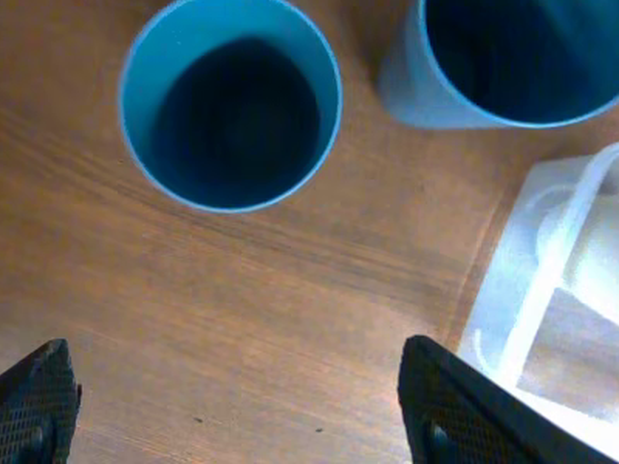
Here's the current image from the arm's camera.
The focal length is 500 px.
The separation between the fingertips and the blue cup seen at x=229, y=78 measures 262 mm.
